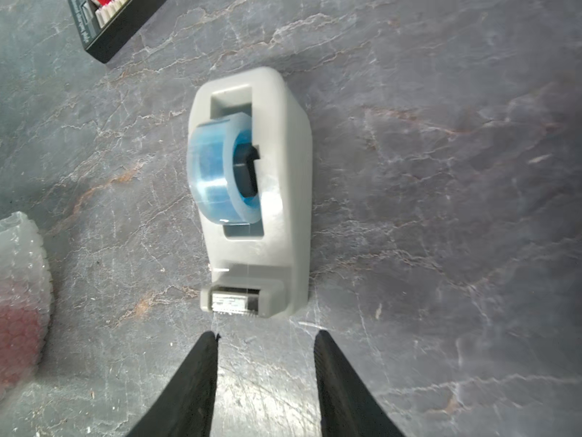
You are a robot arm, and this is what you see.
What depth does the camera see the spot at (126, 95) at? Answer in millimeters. ~201 millimeters.
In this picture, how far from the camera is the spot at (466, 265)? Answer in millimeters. ~130 millimeters.
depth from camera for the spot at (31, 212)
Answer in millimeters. ~224 millimeters.
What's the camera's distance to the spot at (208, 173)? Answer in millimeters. ~98 millimeters.
